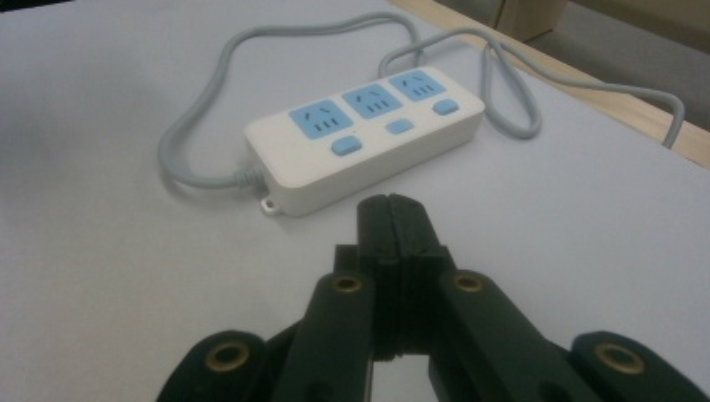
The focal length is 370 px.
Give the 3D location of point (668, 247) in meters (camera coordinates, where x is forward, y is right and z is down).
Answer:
(0.230, 0.200, 0.029)

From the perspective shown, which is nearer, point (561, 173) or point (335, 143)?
point (335, 143)

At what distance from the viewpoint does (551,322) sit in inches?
7.62

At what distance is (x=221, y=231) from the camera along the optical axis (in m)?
0.220

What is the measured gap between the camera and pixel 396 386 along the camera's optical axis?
0.558 feet

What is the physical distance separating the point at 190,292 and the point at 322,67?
236 mm

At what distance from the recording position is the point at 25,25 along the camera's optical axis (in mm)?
362

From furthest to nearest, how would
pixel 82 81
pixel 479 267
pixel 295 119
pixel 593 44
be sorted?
pixel 593 44 > pixel 82 81 > pixel 295 119 > pixel 479 267

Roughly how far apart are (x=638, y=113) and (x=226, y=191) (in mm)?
392

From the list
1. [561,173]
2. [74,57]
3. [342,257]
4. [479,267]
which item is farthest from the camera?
[74,57]

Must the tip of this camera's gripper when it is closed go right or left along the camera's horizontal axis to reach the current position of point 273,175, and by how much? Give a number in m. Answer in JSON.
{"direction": "left", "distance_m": 0.056}

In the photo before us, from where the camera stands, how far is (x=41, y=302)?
18.6 centimetres

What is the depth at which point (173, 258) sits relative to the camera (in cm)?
20.7

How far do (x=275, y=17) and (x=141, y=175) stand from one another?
251 millimetres

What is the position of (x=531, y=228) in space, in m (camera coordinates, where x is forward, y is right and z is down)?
(0.234, 0.114, 0.018)

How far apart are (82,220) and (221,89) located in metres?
0.151

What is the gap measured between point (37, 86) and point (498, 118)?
382 millimetres

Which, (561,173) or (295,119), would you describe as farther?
(561,173)

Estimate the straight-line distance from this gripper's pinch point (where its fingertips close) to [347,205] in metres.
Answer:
0.126

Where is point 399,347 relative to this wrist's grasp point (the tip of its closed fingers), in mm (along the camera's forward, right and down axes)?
(-33, 1, 26)

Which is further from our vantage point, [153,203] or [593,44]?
[593,44]

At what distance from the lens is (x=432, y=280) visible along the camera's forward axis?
3.11 inches

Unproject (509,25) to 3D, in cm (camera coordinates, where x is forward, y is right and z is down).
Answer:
(165.5, 71.1, -80.1)

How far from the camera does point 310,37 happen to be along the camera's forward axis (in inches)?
14.95

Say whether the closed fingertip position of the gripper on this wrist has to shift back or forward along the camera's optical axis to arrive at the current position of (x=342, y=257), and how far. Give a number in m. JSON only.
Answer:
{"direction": "back", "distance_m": 0.027}

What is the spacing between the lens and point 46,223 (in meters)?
0.217

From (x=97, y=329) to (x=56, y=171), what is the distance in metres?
0.129
